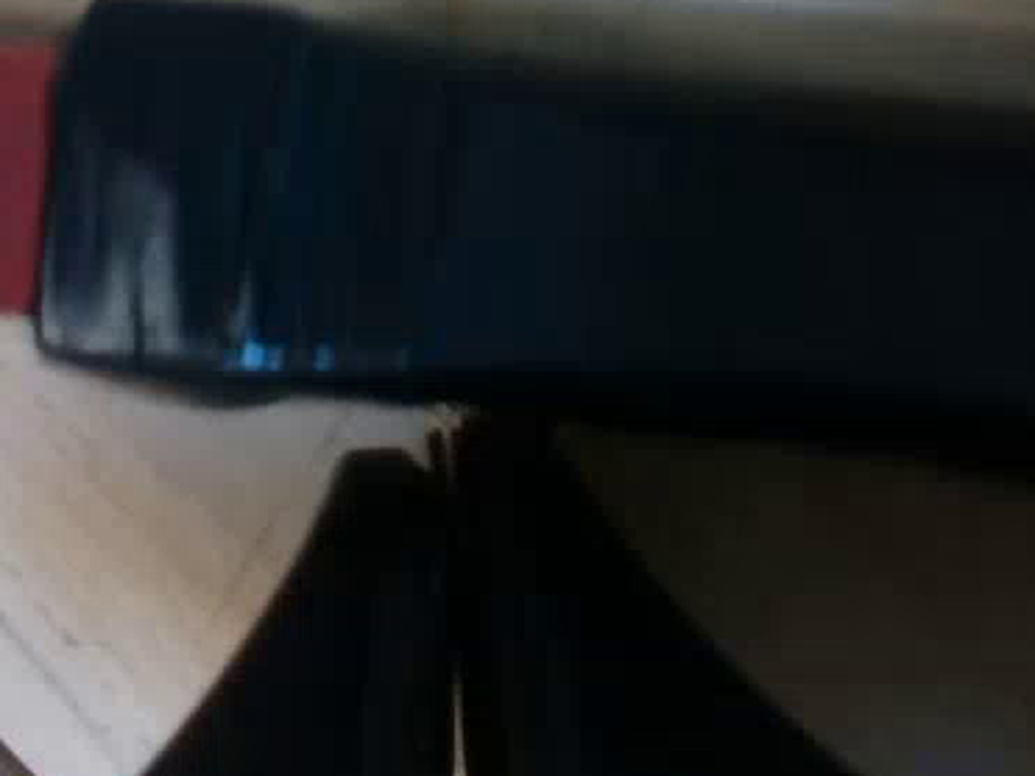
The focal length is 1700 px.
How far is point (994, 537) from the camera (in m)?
0.113
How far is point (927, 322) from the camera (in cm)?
9.2
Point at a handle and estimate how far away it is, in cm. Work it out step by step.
Pixel: (629, 233)
Edge pixels: (630, 423), (660, 73)
Apparent size = sqrt((660 - 630)^2 + (423 - 73)^2) = 351 px
Physical size: about 2.1 cm
Distance from the camera = focal length * physical size / apparent size = 1700 * 2.1 / 351 = 10.2 cm
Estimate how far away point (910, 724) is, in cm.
11.8
